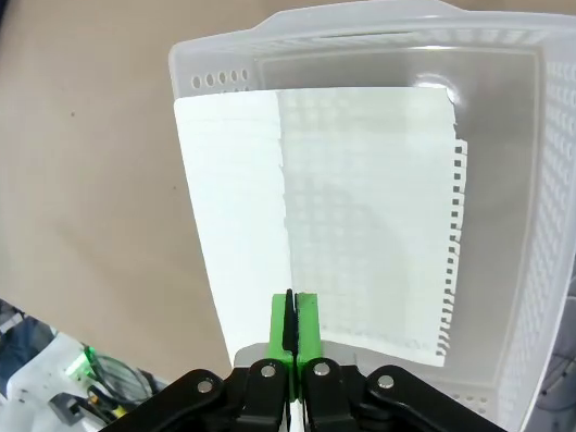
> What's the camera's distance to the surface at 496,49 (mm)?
I'd say 191 mm.
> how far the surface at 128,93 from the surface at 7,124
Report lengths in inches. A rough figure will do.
Roughly 12 in in a straight line.
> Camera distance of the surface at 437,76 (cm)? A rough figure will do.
About 21 cm.
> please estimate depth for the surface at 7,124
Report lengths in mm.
459 mm.
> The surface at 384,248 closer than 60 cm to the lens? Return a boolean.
True
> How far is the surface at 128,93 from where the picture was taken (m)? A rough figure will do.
0.33 m.
